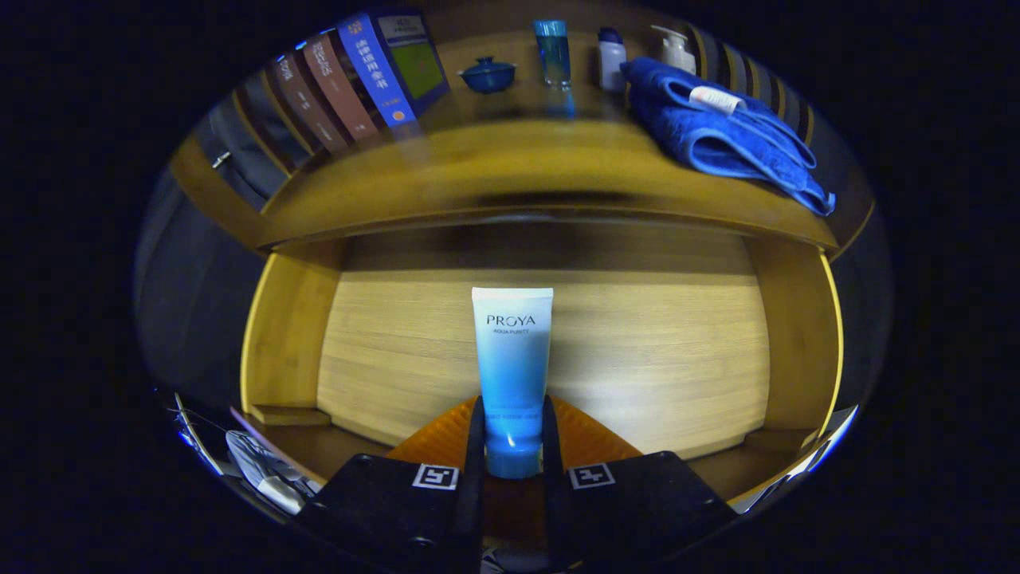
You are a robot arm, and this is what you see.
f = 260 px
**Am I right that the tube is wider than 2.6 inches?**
nope

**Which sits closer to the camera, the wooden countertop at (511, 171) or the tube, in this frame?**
tube

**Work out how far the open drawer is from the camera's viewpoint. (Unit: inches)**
7.7

